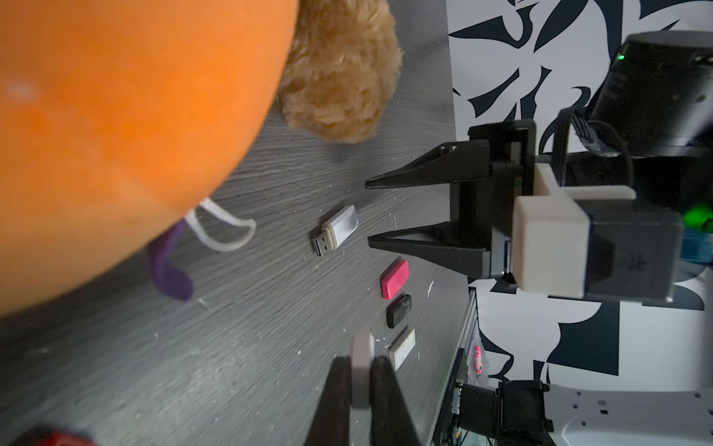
Pixel (658, 160) or pixel (216, 324): which one is farther away from the camera?
Answer:
It's pixel (658, 160).
Going by depth from the camera, is pixel (568, 254) the nearer one relative to pixel (623, 348)? (Y/N)
Answer:
Y
I'd like to know which is nearer the camera: the cap at (361, 345) or pixel (537, 46).
Answer:
The cap at (361, 345).
Is the camera more than 40 mm away from pixel (72, 304)? (Y/N)
Answer:
Y
Quick one: depth of pixel (182, 336)? In mm, please. A rough figure will do.
Answer:
The camera is 115 mm from pixel (182, 336).
